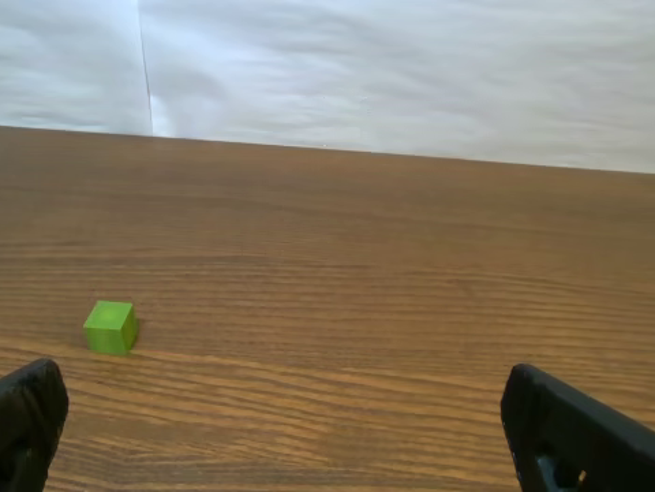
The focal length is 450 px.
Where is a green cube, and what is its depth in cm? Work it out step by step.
Pixel: (112, 325)
Endpoints: (85, 325), (136, 330)
Size in the image = sqrt((136 - 85)^2 + (330 - 325)^2) = 51 px
Physical size ≈ 3.5 cm
Distance from the camera = focal length * physical size / size in the image = 450 * 3.5 / 51 = 30.9 cm
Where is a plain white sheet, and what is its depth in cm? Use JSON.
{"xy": [6, 62], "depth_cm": 60.6}
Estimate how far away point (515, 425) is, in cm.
9.4
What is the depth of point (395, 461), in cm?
26.4
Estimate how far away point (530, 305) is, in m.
0.388
